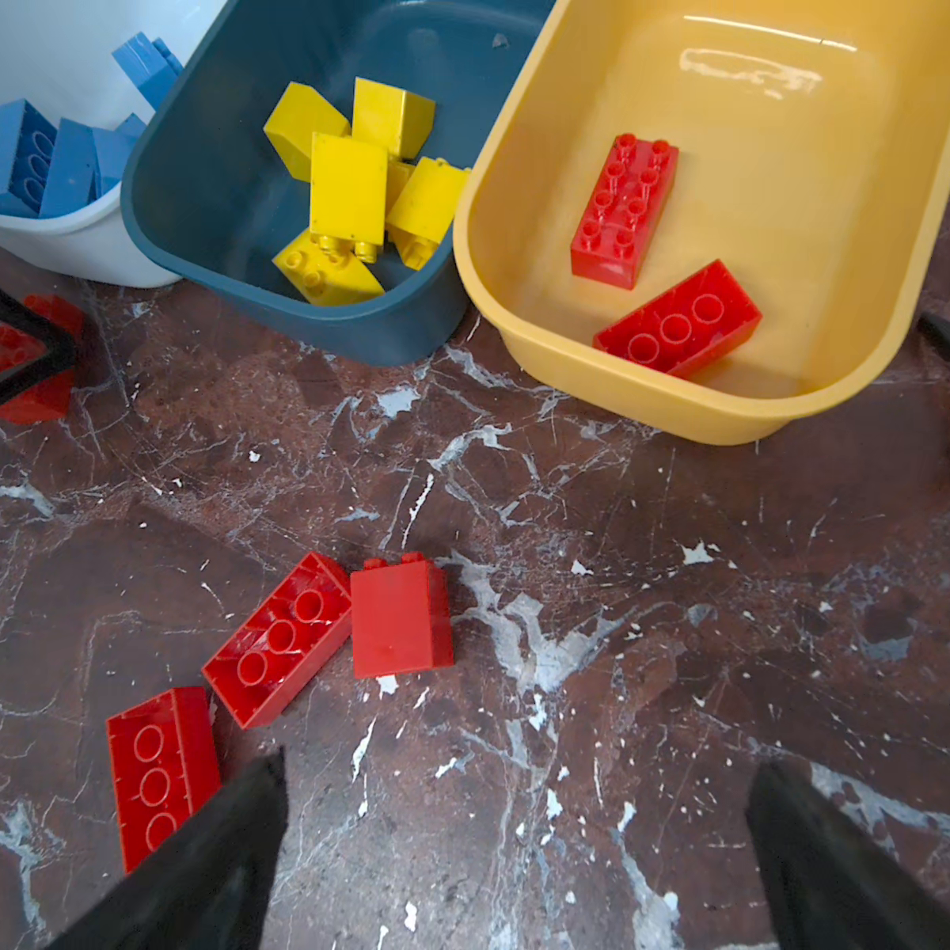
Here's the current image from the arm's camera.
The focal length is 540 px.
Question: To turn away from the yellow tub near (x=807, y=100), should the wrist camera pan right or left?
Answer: left

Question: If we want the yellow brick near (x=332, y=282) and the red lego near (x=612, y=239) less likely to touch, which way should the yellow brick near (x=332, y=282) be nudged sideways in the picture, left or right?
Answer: left

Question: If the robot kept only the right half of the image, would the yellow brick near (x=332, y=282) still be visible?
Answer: no

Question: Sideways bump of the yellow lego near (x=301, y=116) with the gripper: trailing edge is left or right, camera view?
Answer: right

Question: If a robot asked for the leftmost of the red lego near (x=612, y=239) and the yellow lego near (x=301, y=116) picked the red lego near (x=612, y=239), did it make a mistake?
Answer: yes

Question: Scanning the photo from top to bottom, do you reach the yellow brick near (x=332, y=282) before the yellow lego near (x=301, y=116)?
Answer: no

